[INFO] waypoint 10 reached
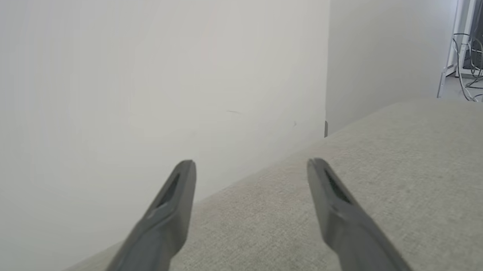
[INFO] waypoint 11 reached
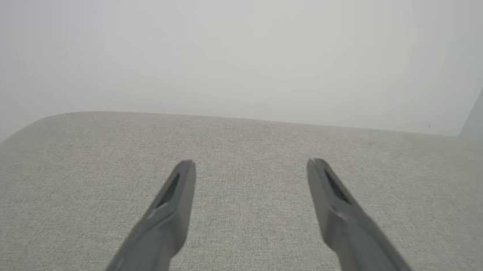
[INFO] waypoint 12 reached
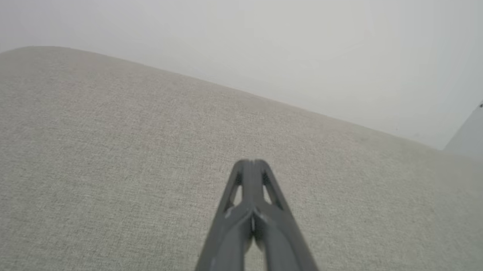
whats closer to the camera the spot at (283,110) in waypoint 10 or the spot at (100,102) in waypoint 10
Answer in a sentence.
When the spot at (283,110) in waypoint 10 and the spot at (100,102) in waypoint 10 are compared by distance to the camera, the closer is the spot at (100,102) in waypoint 10.
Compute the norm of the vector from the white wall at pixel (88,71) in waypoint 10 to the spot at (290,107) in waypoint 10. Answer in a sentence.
Measured point to point, the white wall at pixel (88,71) in waypoint 10 and the spot at (290,107) in waypoint 10 are 0.345 metres apart.
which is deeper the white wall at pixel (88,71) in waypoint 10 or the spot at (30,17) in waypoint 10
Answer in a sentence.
Of the white wall at pixel (88,71) in waypoint 10 and the spot at (30,17) in waypoint 10, the one farther from the camera is the white wall at pixel (88,71) in waypoint 10.
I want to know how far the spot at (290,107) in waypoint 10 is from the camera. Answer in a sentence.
The estimated depth of the spot at (290,107) in waypoint 10 from the camera is 0.535 metres.
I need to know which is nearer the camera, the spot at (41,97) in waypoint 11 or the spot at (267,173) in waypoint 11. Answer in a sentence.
Out of the spot at (41,97) in waypoint 11 and the spot at (267,173) in waypoint 11, closest to the camera is the spot at (267,173) in waypoint 11.
